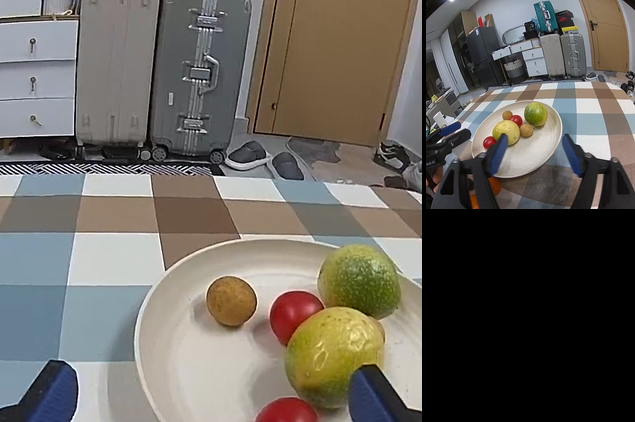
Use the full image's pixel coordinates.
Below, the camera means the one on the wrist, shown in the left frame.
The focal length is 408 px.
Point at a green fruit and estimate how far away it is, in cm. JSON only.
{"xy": [357, 280], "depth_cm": 26.2}
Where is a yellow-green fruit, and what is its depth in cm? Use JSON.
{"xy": [333, 356], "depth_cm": 19.6}
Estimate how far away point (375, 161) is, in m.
2.461
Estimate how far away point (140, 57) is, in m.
1.591
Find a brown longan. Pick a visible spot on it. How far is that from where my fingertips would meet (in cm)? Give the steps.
Where the fingertips would meet: pixel (211, 363), depth ≈ 13.1 cm
Brown longan: pixel (231, 300), depth ≈ 26.0 cm
Forward = object depth − fingertip depth = 26.0 − 13.1 = 12.9 cm
Right of the fingertips ≈ 1.2 cm
Down from the fingertips ≈ -0.7 cm
Straight-line distance = √(forward² + right² + down²) = √(12.9² + 1.2² + (-0.7)²) = 13.0 cm
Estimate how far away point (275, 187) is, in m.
0.497
